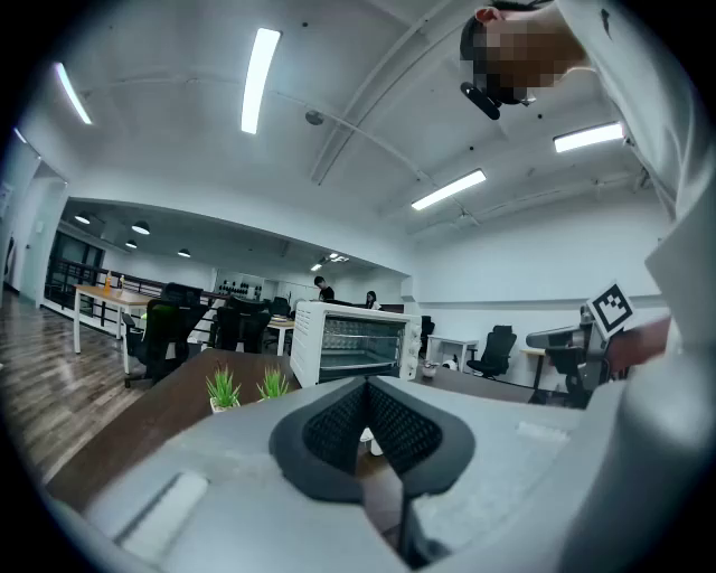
please estimate depth for pixel (418, 264)
Answer in a sentence.
=> It's about 12.9 feet away.
Depth of pixel (450, 282) from the viewer? Answer in a sentence.
=> The camera is 10.4 feet from pixel (450, 282).
For this image, is the camera closer to pixel (383, 260) or not, when compared with pixel (490, 318)? Answer yes or no.
=> no
Give me the direct distance from pixel (236, 205) to pixel (383, 260). Tell me briefly.
=> Estimated: 9.7 feet.
